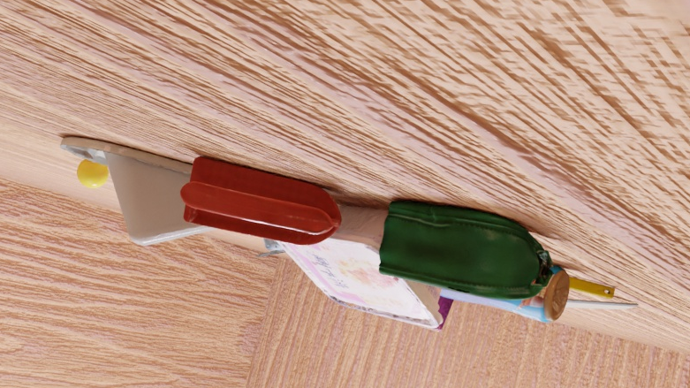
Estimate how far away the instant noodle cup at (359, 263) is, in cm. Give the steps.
Edges: (265, 239), (442, 322)
Real size parallel to the image plane ≈ 20.1 cm
Size in the image = √((442 − 265)² + (322 − 239)²) = 195 px
Focal length ≈ 810 px
Depth = focal length × real size / size in the image = 810 × 20.1 / 195 = 83.5 cm
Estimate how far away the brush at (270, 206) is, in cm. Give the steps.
Edges: (182, 187), (339, 225)
Real size parallel to the image plane ≈ 14.9 cm
Size in the image = √((339 − 182)² + (225 − 187)²) = 162 px
Depth = focal length × real size / size in the image = 810 × 14.9 / 162 = 74.5 cm
